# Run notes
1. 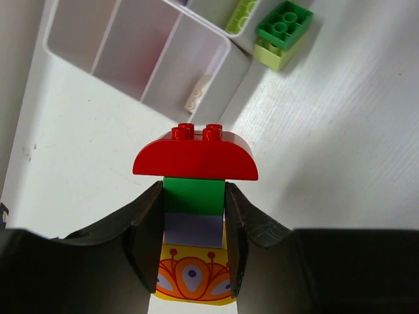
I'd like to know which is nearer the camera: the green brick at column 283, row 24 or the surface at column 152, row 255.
surface at column 152, row 255
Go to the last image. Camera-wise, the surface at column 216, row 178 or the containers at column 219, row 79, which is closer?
surface at column 216, row 178
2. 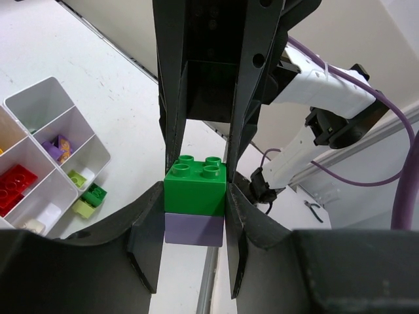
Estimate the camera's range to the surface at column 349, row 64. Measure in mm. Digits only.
731
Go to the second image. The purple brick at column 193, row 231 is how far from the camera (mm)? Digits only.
137
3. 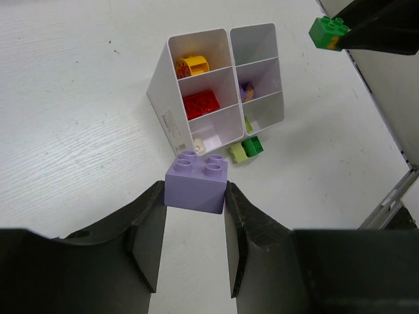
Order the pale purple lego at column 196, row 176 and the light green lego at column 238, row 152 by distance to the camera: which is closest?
pale purple lego
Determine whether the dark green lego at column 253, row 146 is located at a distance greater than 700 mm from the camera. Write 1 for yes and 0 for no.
0
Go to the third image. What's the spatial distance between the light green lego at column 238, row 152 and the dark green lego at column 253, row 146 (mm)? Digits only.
28
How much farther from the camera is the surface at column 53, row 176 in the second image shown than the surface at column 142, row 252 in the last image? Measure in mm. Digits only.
277
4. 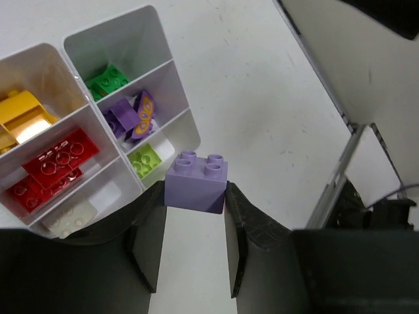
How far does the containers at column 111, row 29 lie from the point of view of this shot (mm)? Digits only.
222
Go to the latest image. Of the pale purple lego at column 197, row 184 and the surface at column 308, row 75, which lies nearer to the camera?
pale purple lego at column 197, row 184
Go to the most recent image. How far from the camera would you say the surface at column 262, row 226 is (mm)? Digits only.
82
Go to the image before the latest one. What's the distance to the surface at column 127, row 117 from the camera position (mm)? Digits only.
407
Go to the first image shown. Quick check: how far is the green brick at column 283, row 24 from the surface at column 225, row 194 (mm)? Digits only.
189
